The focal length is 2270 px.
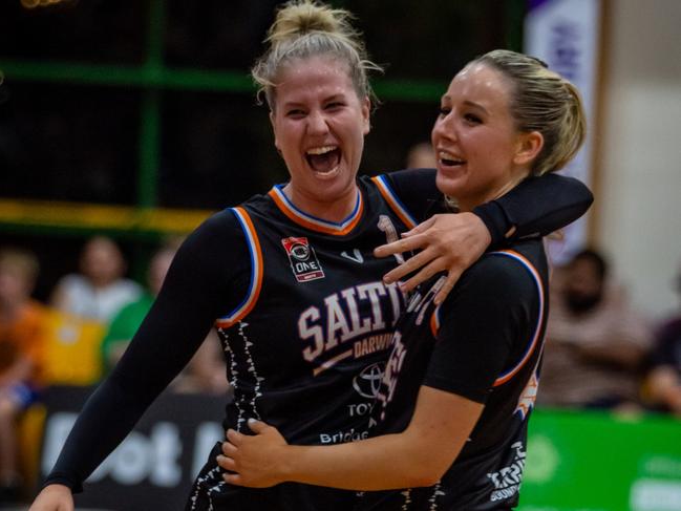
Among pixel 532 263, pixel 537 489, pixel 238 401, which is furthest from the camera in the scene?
pixel 537 489

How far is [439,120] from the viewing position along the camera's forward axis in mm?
5233

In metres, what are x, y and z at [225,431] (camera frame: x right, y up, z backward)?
(-0.29, -0.44, -5.66)

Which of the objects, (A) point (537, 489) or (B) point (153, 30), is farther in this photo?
(B) point (153, 30)

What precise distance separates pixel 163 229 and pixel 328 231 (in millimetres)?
12159

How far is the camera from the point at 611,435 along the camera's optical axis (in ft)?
39.9

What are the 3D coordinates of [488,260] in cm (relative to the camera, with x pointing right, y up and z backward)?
(31, -1, -469)

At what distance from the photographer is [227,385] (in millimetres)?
13195

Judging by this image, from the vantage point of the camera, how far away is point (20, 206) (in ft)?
58.3

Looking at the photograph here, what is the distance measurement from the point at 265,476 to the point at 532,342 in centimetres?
75

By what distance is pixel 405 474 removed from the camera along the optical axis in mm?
4684

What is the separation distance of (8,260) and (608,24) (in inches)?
190

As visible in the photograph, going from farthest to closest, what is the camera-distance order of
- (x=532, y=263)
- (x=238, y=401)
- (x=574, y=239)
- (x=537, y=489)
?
1. (x=574, y=239)
2. (x=537, y=489)
3. (x=238, y=401)
4. (x=532, y=263)

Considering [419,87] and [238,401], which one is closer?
[238,401]

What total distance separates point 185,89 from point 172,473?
602cm

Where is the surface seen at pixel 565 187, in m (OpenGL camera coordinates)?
(0.54, 0.16, -5.42)

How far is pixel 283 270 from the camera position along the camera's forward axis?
5481 mm

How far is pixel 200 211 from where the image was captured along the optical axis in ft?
58.7

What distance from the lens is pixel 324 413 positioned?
5.47m

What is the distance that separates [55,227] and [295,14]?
1209 cm

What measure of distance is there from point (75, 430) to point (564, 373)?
24.5 ft

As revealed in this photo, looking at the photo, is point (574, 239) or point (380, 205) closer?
point (380, 205)

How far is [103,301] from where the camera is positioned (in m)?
15.2
